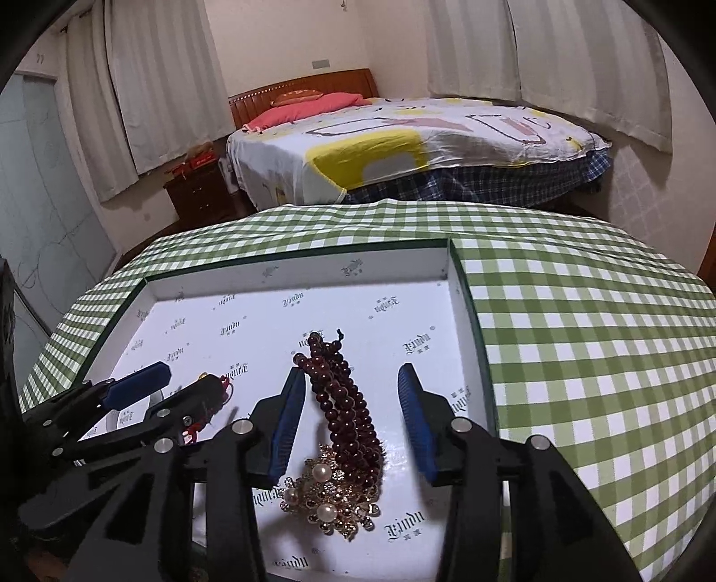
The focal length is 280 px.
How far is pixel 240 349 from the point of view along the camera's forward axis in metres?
0.189

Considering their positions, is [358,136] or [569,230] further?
[358,136]

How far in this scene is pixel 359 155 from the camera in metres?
0.390

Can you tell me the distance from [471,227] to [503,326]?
17.0cm

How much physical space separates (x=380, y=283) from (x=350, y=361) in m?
0.072

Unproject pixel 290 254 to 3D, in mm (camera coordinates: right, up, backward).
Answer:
(-47, 41, -211)

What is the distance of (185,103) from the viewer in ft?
4.528

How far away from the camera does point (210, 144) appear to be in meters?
1.585

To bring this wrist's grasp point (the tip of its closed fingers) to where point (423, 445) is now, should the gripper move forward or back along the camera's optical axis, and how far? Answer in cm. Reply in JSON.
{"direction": "back", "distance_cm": 5.1}

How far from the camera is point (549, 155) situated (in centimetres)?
55.4

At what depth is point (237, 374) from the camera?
17.3cm

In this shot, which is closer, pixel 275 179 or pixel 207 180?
pixel 275 179

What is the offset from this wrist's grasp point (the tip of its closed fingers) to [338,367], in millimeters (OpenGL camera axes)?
(-7, 3, -20)

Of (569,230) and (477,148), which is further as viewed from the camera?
(477,148)

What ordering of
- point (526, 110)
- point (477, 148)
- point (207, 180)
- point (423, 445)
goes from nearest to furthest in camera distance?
point (423, 445)
point (477, 148)
point (526, 110)
point (207, 180)

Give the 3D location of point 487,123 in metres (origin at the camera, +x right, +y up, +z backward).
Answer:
(0.390, 0.519, -0.575)

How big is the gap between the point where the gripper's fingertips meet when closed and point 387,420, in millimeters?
30

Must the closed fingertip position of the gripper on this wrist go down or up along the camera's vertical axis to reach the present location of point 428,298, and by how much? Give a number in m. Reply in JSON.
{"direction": "up", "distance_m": 0.042}

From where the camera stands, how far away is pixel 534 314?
0.162 m

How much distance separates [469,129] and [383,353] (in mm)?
602

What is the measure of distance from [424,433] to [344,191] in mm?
381

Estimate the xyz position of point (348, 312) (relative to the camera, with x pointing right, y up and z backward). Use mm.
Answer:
(-1, -4, -196)

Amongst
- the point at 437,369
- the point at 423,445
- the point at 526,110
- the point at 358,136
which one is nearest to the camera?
the point at 423,445

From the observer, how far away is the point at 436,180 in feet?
1.460

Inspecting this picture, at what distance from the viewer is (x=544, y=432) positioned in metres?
0.106

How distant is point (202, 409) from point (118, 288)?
1.292 feet

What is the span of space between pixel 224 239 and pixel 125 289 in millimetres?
195
